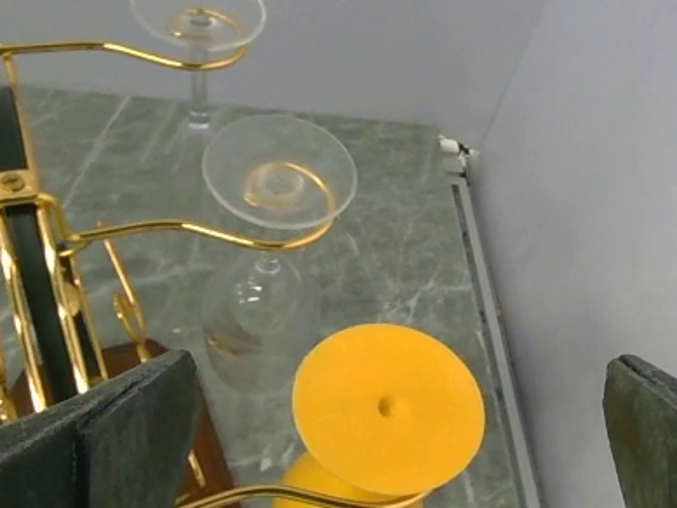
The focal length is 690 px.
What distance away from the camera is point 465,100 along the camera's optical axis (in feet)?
2.416

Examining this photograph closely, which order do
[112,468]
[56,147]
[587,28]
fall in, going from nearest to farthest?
[112,468]
[587,28]
[56,147]

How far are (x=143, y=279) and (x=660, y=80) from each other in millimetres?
433

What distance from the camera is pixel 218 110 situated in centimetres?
73.0

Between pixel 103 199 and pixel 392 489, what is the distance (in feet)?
1.570

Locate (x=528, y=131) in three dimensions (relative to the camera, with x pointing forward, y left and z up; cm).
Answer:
(64.9, -18.3, 11.9)

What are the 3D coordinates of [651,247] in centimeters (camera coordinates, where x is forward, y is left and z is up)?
(44.9, -21.6, 0.5)

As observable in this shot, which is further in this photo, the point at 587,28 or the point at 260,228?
the point at 587,28

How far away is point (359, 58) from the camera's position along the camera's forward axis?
696 mm

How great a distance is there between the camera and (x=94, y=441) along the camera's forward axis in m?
0.108

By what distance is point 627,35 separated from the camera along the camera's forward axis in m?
0.493

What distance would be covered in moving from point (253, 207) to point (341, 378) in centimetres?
9.0

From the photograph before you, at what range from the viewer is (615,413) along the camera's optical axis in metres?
0.132

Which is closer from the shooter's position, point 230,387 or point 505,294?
point 230,387

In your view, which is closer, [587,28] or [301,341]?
[301,341]

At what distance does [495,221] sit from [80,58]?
0.435 meters

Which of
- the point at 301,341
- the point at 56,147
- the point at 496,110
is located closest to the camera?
the point at 301,341

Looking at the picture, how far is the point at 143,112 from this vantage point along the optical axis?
712 millimetres

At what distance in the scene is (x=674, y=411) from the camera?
100mm

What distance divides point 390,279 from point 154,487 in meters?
0.516

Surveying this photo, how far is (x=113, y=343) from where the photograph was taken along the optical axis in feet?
1.830

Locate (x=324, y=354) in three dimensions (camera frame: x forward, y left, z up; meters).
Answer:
(0.274, 0.005, -0.040)

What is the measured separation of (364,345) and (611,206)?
1.003 ft
